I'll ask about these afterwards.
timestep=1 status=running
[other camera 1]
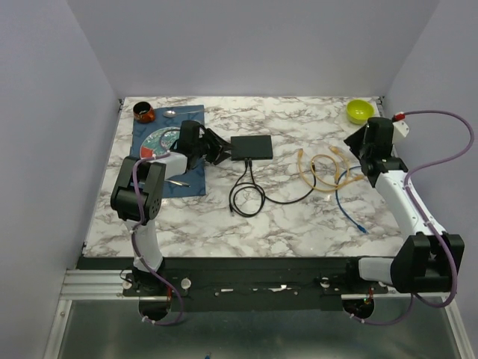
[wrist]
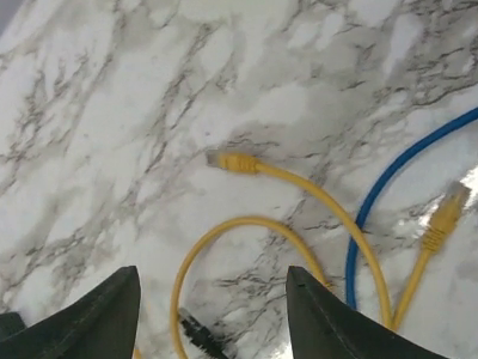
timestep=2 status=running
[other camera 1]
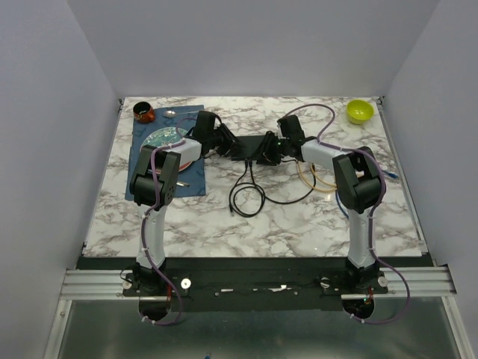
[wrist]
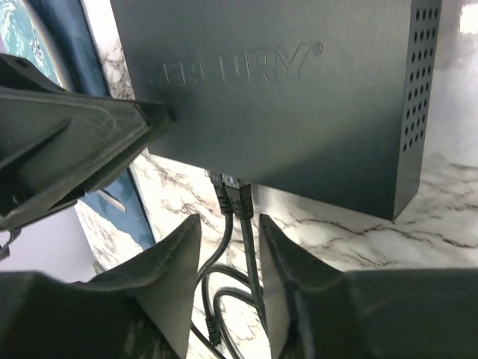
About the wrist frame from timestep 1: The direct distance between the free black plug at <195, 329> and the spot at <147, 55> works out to 225 mm.
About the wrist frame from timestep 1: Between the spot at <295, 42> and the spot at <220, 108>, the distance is 72 mm.
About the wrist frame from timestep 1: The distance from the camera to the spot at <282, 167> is 332 mm.
